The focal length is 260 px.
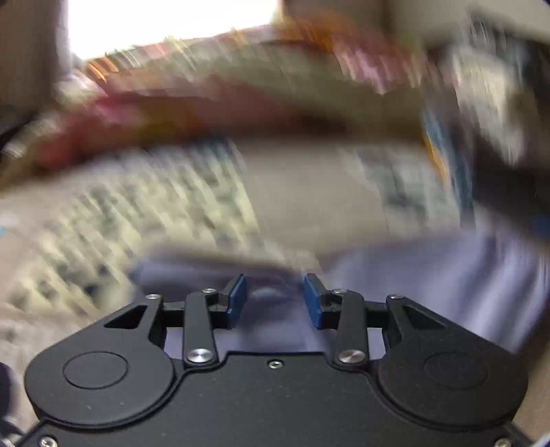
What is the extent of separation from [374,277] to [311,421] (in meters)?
0.186

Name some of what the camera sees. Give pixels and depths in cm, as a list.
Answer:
- lilac garment (447,285): 18.9 cm
- blanket (389,281): 20.4 cm

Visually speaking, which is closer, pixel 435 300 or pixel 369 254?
pixel 435 300

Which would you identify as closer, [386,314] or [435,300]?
[386,314]

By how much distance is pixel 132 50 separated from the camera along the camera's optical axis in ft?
3.386

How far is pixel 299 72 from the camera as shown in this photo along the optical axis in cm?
52.0

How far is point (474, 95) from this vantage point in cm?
27.4

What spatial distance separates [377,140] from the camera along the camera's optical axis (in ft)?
1.800

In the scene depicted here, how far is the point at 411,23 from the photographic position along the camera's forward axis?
3.464 feet

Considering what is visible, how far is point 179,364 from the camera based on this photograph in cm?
5.7

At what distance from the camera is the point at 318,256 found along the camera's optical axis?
0.775 feet

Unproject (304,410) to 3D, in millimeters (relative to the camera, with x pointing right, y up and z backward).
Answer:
(6, -40, -43)

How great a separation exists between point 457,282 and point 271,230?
0.644 feet

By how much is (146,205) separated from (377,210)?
30.5cm

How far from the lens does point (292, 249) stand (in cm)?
24.3

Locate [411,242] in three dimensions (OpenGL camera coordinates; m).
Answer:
(0.149, -0.022, -0.252)

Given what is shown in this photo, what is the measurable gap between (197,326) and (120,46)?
163.7 centimetres

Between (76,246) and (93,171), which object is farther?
(93,171)
